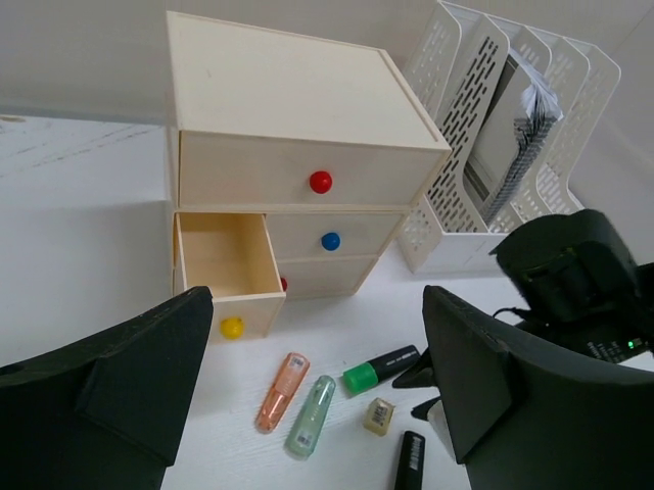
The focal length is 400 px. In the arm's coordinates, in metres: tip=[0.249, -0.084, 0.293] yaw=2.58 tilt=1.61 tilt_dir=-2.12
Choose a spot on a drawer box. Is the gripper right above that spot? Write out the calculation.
Drawer box: pixel (297, 102)
Where the gripper would land: (228, 471)
Offset right in the image ≈ -0.008 m, ignoring height (the point only appears right of the landing spot because of the viewpoint)
Offset up in the image ≈ 0.219 m
Image right, in the arm's axes = (cos(yaw), sin(yaw)) = (cos(2.58), sin(2.58)) = (-0.846, 0.533)
Image up, in the arm's axes = (-sin(yaw), cos(yaw)) = (-0.533, -0.846)
Move = offset right * image right + offset up * image up = -0.008 * (-0.846, 0.533) + 0.219 * (-0.533, -0.846) = (-0.110, -0.190) m
Target = tip + move = (0.249, -0.084) + (-0.110, -0.190) = (0.139, -0.274) m
Length of the move = sqrt((-0.110)^2 + (-0.190)^2) = 0.220 m
Lined up (within 0.02 m)? 0.220 >= 0.02, so no
